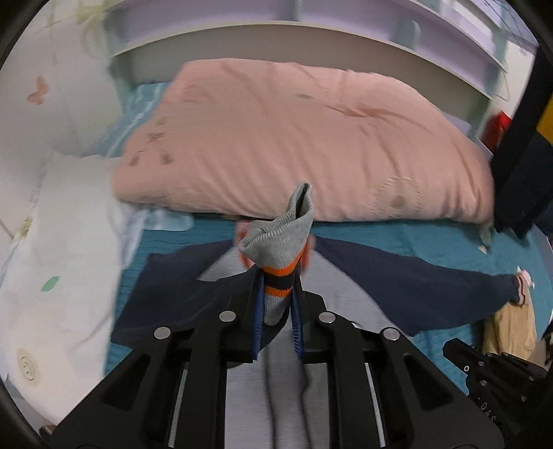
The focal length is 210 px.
(1) Estimate the camera's range to the point at (372, 187). Measure in millimeters. Digits only.
Solution: 369
(2) i need the depth for the point at (244, 120)
Measure in millimeters. Digits only.
Solution: 342
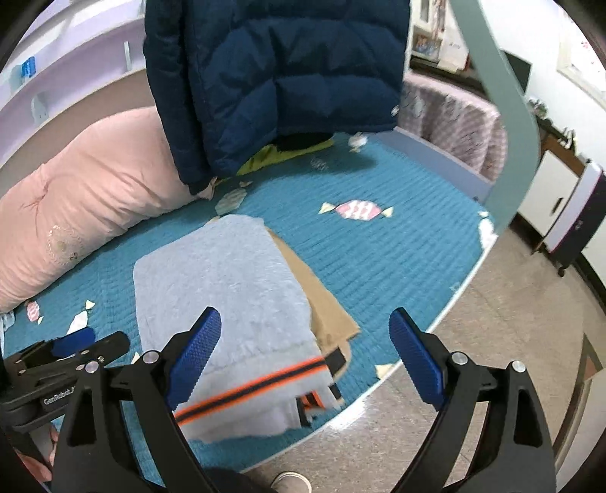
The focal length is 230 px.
(3) Estimate the camera's range to the point at (413, 402). Measure in millimeters. Digits only.
Solution: 595
(4) i need the depth for the point at (255, 233)
Measure in millimeters. Digits only.
Solution: 313
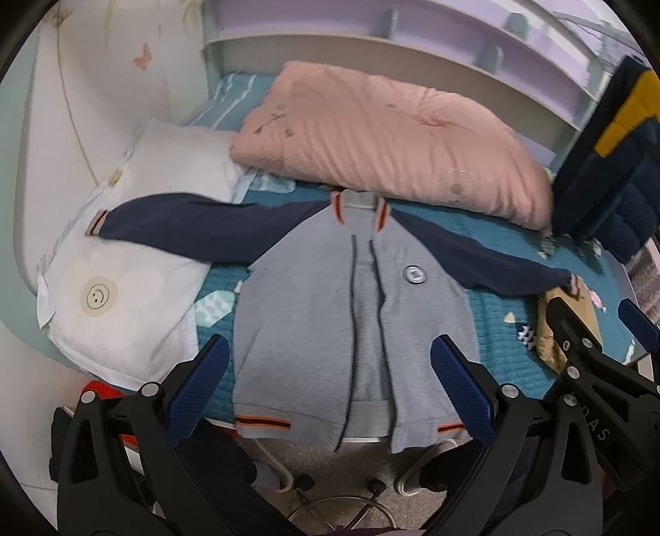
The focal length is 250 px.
(5) Estimate the camera's range to the point at (313, 287). Measure in millimeters. Digits only.
Solution: 495
(6) i need the depth for the point at (412, 372)
Measure in millimeters. Digits only.
Solution: 412
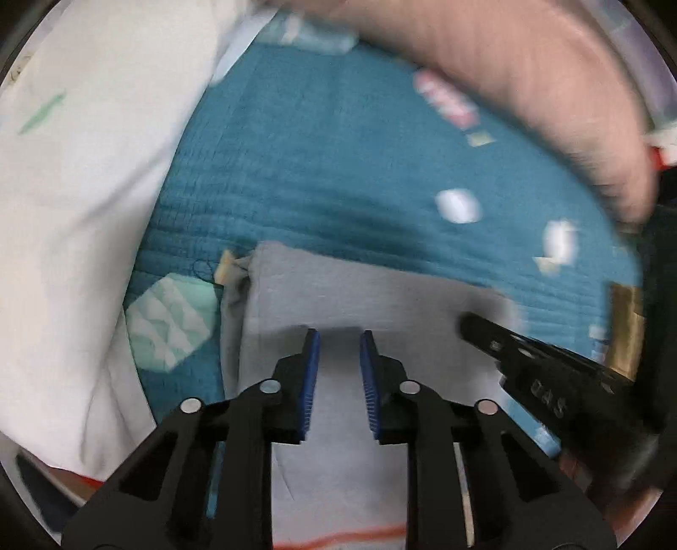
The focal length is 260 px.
(7) Estimate the camera's range to the point at (127, 255). Measure in millimeters. Digits only.
Solution: 167
(8) i need the depth for the point at (499, 254)
Measure in millimeters. Digits only.
Solution: 286
